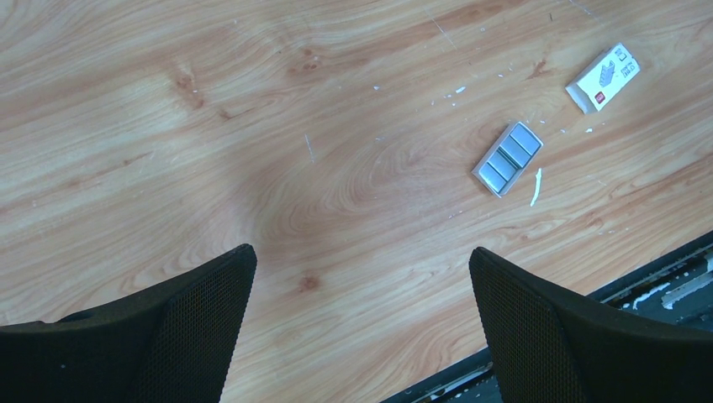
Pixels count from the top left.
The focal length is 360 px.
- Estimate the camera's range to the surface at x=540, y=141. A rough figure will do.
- 30 centimetres
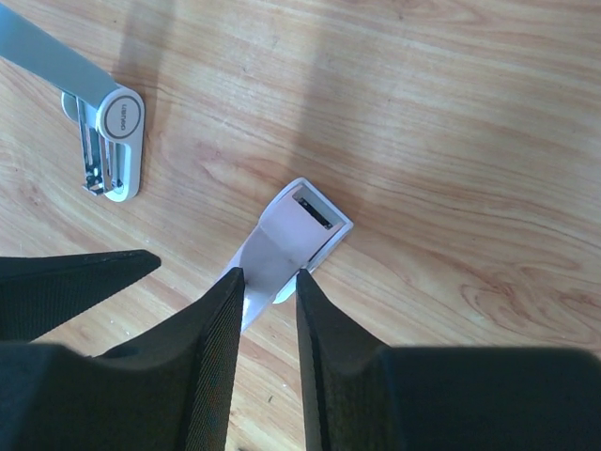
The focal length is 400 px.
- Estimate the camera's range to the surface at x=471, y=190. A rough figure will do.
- 14 centimetres
